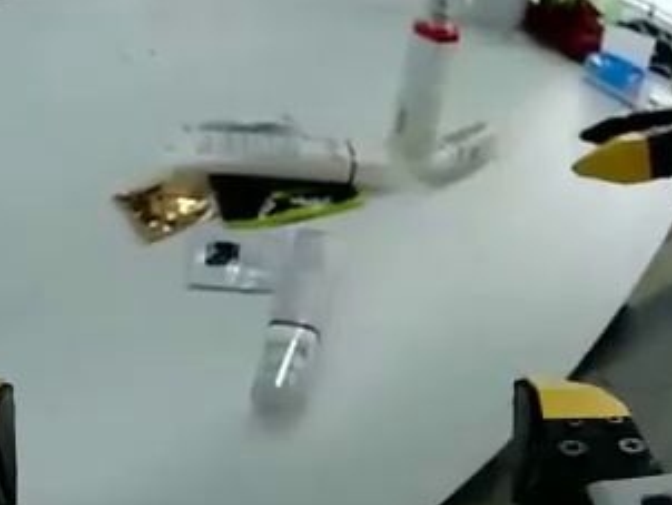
What's the length of the vector from the red label at 437,32 to the white tube at 265,147? Round it.
=> It comes to 19 centimetres.
camera to the white tube at 265,147 longer than camera to the spot at 432,105?
=> No.
distance camera the red label at 437,32
Round it.
=> About 38 centimetres.
How far away from the viewer does the spot at 132,83 sit? Round it.
=> It's 49 centimetres away.
Tell which is farther away: the spot at 92,394 or the spot at 277,116.
=> It would be the spot at 277,116.
Tell me how far into the scene the spot at 412,67 sits, measured from the camera. Round it.
=> Looks like 41 centimetres.
